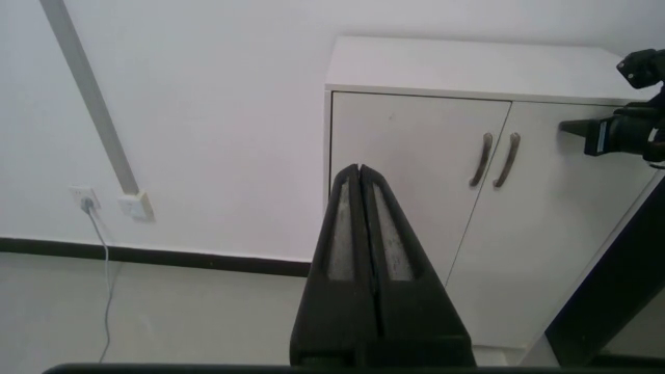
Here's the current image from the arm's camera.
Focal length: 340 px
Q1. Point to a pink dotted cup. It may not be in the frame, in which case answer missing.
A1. missing

